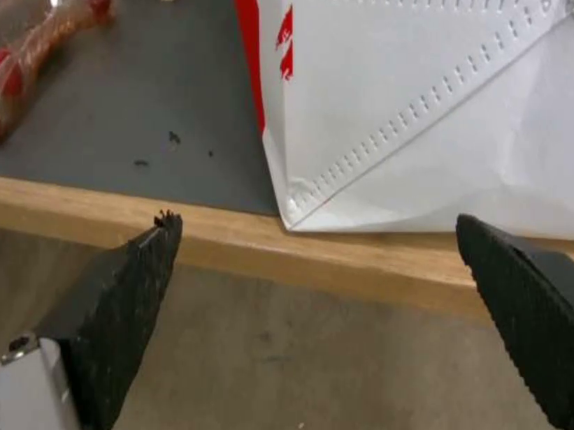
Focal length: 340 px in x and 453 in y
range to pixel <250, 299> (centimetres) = 104.0
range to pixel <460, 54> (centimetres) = 13.3
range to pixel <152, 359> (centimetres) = 95.5
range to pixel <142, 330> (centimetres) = 10.2
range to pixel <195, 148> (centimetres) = 25.2
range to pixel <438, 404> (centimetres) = 85.5
